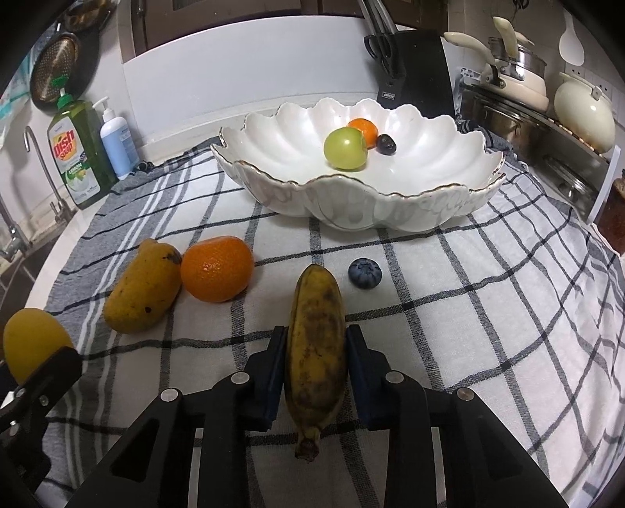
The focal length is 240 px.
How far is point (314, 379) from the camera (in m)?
0.090
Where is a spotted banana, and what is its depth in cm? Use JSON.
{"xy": [316, 352], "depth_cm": 9.9}
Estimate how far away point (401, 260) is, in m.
0.170
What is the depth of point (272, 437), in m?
0.097
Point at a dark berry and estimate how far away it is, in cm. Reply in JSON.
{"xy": [386, 143], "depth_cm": 27.1}
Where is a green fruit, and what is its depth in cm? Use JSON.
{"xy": [346, 149], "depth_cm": 22.4}
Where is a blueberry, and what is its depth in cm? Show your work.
Pixel: (364, 272)
Endpoints: (347, 273), (382, 273)
Span in pixels = 382 - 347 = 35 px
Real span: about 2.2 cm
Distance = focal length * real span / span in pixels = 240 * 2.2 / 35 = 15.1 cm
